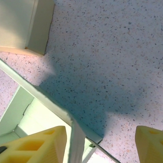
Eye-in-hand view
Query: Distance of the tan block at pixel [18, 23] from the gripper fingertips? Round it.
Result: 23 centimetres
